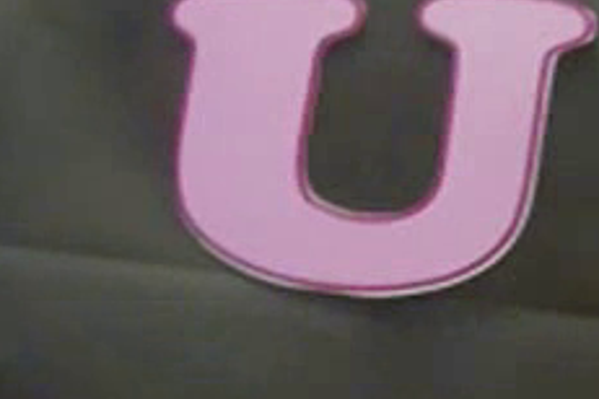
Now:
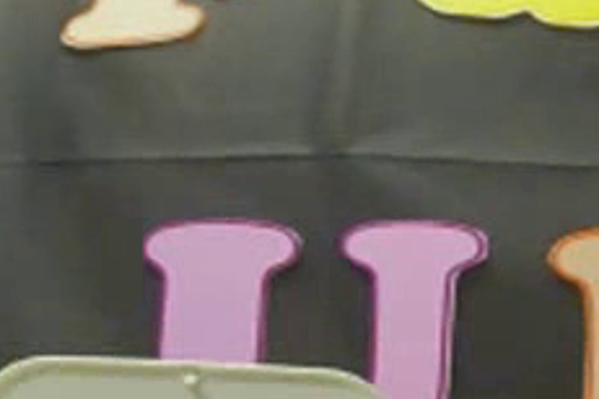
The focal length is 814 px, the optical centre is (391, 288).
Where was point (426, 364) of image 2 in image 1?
[510, 158]
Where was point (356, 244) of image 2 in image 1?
[436, 14]
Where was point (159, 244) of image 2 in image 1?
[191, 10]
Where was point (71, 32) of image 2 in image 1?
out of view
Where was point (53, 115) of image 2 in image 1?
out of view
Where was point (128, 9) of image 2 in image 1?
out of view
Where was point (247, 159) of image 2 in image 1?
out of view
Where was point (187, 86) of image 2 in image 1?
out of view
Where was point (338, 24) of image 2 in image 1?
out of view
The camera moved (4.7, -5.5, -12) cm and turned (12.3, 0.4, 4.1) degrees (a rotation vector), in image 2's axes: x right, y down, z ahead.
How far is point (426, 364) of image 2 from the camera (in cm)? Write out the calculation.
Same point in image 1: (510, 158)
Lens distortion: too large to triangulate
Depth by eye: about 70.6 cm
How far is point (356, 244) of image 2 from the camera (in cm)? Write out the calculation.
Same point in image 1: (436, 14)
Lens distortion: too large to triangulate
Depth by eye: about 73.3 cm
